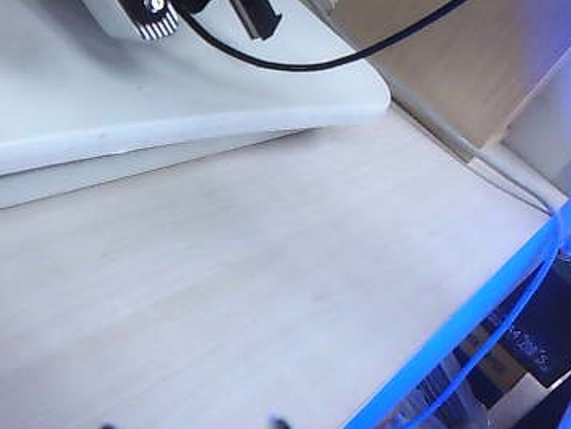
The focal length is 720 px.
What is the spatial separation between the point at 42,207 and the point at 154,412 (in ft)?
0.377

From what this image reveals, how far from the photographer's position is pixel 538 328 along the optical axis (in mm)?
1596

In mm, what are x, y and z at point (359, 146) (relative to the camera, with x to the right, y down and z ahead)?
(61, -57, 602)

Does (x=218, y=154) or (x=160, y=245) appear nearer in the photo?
(x=160, y=245)

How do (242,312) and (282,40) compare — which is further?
(282,40)

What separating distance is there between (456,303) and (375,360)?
11.8 centimetres

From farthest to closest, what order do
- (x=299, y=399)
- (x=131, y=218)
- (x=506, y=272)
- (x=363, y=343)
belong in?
(x=506, y=272) > (x=363, y=343) > (x=131, y=218) > (x=299, y=399)

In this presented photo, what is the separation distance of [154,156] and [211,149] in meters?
0.064

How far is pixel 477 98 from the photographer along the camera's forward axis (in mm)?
691

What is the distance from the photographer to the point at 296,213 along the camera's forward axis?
472mm

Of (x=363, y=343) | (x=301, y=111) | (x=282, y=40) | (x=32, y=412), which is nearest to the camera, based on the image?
(x=32, y=412)

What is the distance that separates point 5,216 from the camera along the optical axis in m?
0.331

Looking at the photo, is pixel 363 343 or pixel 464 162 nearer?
pixel 363 343

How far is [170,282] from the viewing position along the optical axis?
360mm

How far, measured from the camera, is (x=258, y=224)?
438mm

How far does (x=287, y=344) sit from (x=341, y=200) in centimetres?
16.5

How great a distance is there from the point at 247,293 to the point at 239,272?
14 millimetres

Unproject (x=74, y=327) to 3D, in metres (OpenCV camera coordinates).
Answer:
(-0.089, 0.047, 0.309)

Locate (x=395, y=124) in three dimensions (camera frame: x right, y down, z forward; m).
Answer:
(0.104, -0.085, 0.683)

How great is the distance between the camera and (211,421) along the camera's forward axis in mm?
315

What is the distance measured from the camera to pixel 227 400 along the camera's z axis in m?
0.328

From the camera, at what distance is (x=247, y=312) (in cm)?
37.7

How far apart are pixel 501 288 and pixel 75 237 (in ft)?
1.388
